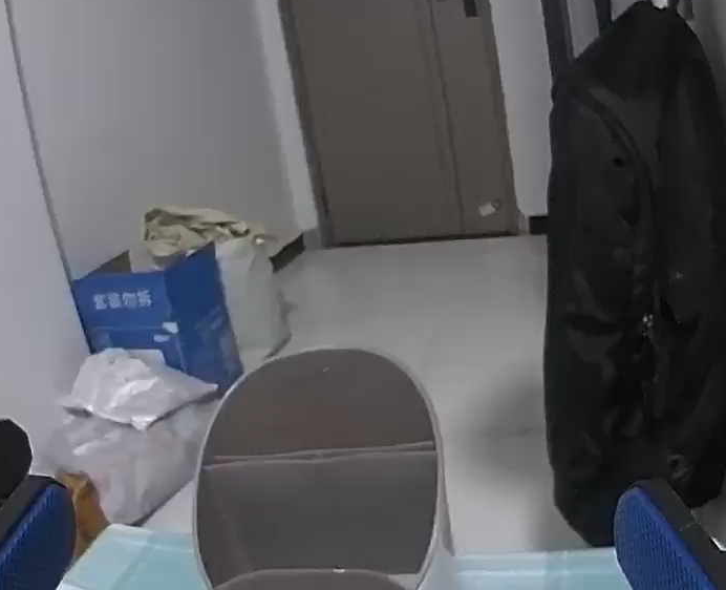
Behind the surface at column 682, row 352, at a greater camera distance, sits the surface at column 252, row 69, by 197 centimetres.
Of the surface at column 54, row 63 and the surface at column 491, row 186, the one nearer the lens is the surface at column 54, row 63.
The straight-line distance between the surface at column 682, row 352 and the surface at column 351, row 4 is 231 centimetres.
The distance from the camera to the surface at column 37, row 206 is 135 centimetres.
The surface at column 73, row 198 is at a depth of 147 centimetres.
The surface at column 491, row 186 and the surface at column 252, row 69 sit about 105 centimetres from each other.
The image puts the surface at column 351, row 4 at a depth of 240 centimetres.
